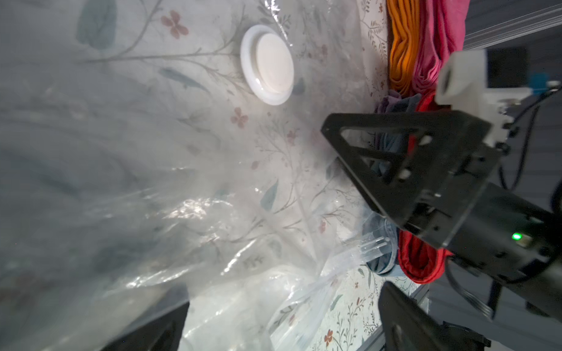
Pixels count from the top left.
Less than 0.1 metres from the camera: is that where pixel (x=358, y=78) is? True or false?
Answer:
False.
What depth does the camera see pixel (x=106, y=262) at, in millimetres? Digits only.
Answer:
101
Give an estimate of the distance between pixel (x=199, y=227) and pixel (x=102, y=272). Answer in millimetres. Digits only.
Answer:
49
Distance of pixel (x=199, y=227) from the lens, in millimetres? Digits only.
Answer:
133
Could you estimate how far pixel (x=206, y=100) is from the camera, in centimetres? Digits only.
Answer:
13.4
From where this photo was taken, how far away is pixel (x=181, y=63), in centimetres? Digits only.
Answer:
12.3
